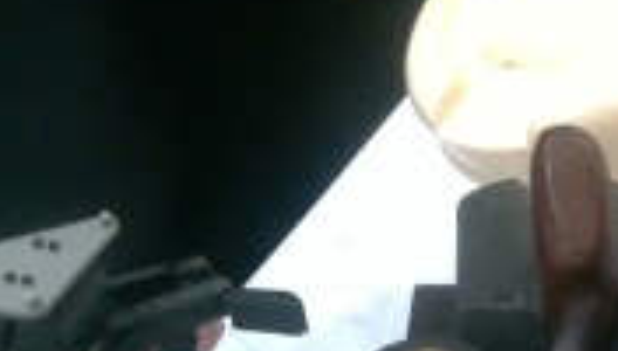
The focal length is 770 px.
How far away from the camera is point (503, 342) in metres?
0.08

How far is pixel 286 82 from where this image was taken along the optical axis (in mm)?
1274

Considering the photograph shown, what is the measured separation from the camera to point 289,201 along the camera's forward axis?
1299 mm

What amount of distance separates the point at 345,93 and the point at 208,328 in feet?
3.04

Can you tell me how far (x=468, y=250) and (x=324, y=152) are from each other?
1224mm

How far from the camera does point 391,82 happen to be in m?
1.34

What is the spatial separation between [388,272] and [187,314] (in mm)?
134

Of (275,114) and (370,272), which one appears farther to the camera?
(275,114)

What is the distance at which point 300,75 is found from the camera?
127.9 cm

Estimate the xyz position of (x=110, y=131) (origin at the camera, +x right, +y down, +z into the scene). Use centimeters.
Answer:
(-27.2, -6.2, 118.5)

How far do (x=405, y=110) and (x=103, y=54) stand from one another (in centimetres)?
66.2

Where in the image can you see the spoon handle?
(567, 215)

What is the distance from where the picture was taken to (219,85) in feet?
4.06

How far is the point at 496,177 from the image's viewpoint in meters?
0.19

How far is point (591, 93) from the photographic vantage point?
15.7 cm

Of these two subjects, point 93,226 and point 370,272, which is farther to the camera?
point 370,272

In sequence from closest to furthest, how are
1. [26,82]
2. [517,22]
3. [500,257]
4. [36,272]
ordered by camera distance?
1. [500,257]
2. [517,22]
3. [36,272]
4. [26,82]

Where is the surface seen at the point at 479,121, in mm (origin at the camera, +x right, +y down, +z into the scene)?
(45, -14, 198)
